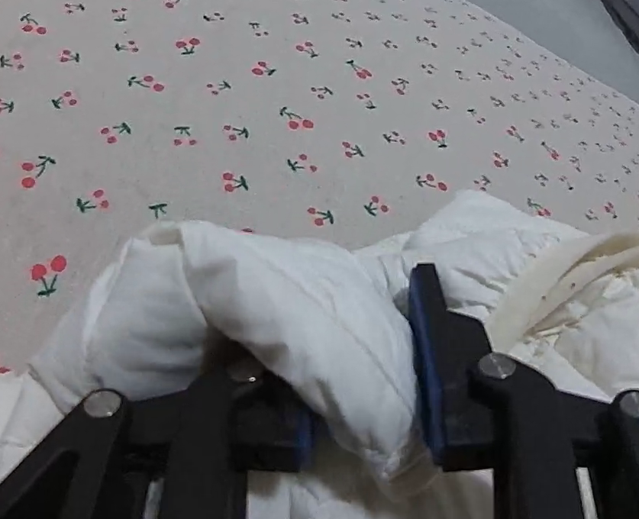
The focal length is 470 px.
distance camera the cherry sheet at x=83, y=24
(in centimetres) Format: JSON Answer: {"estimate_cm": 20.8}
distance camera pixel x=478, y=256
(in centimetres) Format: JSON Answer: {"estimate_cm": 13.6}
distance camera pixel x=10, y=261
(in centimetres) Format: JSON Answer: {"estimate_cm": 14.5}
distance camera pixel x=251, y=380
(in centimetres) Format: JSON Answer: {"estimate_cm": 8.8}
